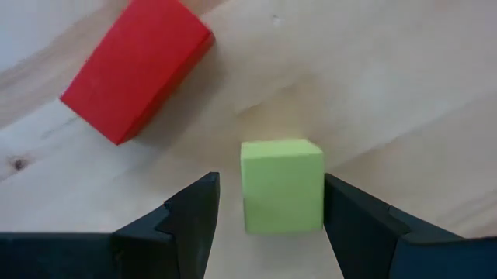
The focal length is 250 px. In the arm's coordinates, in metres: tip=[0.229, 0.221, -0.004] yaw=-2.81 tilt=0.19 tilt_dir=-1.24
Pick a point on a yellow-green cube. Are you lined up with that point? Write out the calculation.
Yellow-green cube: pixel (281, 184)
Going straight down, the gripper lands at: (273, 185)
Error right in the image ≈ 0.001 m
Error up in the image ≈ 0.008 m
Image right, in the arm's axes = (cos(yaw), sin(yaw)) = (cos(-2.81), sin(-2.81)) = (-0.946, -0.326)
Image up, in the arm's axes = (-sin(yaw), cos(yaw)) = (0.326, -0.946)
Move = error right · image right + error up · image up = 0.001 · (-0.946, -0.326) + 0.008 · (0.326, -0.946) = (0.002, -0.008) m
Target = tip + move = (0.229, 0.221) + (0.002, -0.008) = (0.231, 0.213) m
Length of the move = √(0.002² + (-0.008)²) = 0.008 m
Lined up (within 0.02 m)? 0.008 < 0.02, so yes
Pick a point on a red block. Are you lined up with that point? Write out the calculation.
Red block: pixel (137, 70)
Going straight down, the gripper lands at: (273, 185)
Error right in the image ≈ -0.051 m
Error up in the image ≈ 0.048 m
Image right, in the arm's axes = (cos(yaw), sin(yaw)) = (cos(-2.81), sin(-2.81)) = (-0.946, -0.326)
Image up, in the arm's axes = (-sin(yaw), cos(yaw)) = (0.326, -0.946)
Move = error right · image right + error up · image up = -0.051 · (-0.946, -0.326) + 0.048 · (0.326, -0.946) = (0.064, -0.029) m
Target = tip + move = (0.229, 0.221) + (0.064, -0.029) = (0.293, 0.192) m
Length of the move = √(0.064² + (-0.029)²) = 0.070 m
Lined up (within 0.02 m)? 0.070 ≥ 0.02, so no
